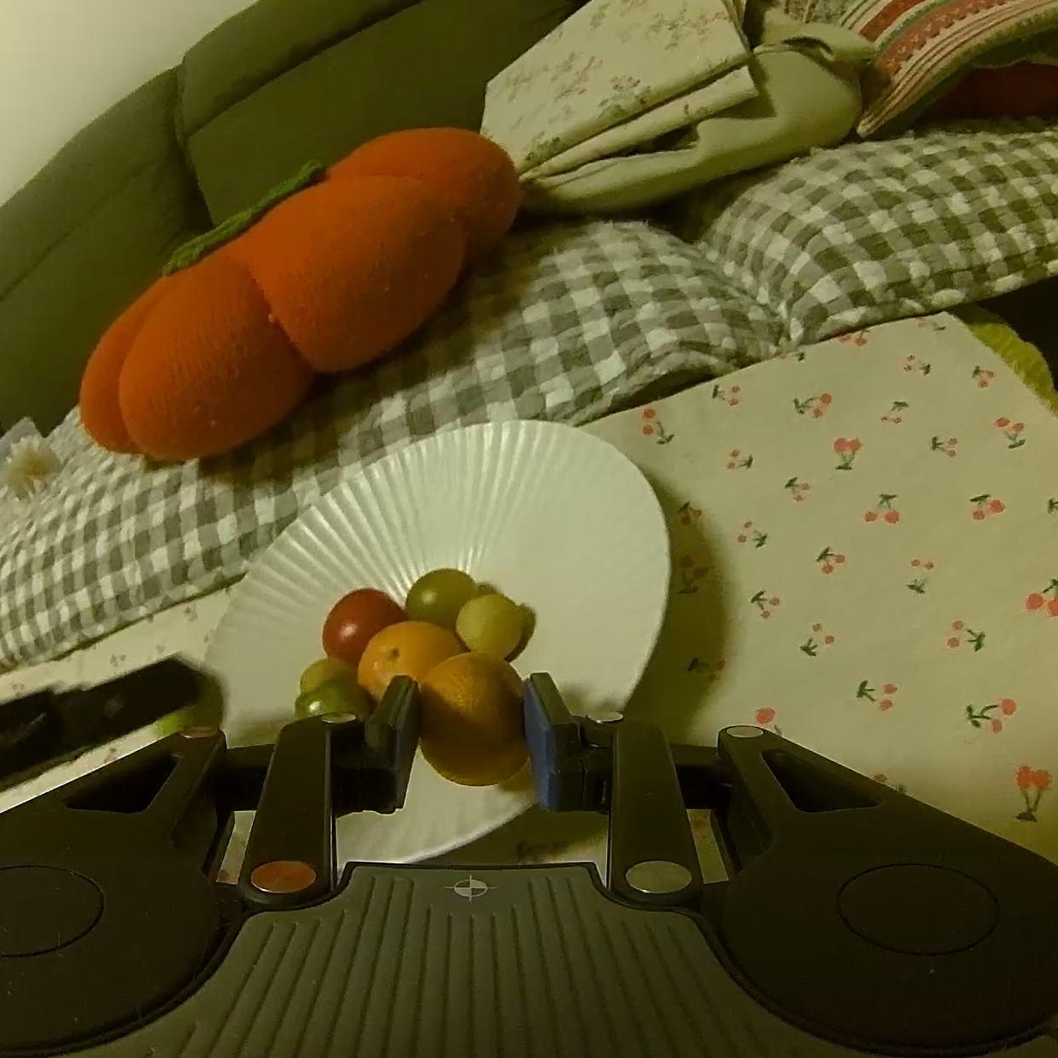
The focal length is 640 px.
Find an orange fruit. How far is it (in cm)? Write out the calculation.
Pixel: (411, 649)
Edge pixels: (360, 685), (440, 627)
Apparent span = √((440 - 360)² + (685 - 627)²) = 99 px
Real span ≈ 3.7 cm
Distance from the camera = focal length × real span / apparent span = 640 × 3.7 / 99 = 23.9 cm
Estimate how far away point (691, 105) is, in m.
0.351
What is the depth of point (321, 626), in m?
0.297
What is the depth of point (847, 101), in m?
0.311
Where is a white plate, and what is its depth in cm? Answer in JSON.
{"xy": [540, 510], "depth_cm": 27.3}
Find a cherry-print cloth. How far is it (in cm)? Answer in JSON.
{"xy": [911, 580], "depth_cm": 18.9}
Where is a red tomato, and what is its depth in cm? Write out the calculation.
Pixel: (359, 615)
Edge pixels: (325, 652), (387, 595)
Apparent span = √((387 - 325)² + (652 - 595)²) = 84 px
Real span ≈ 3.6 cm
Distance from the camera = focal length × real span / apparent span = 640 × 3.6 / 84 = 27.4 cm
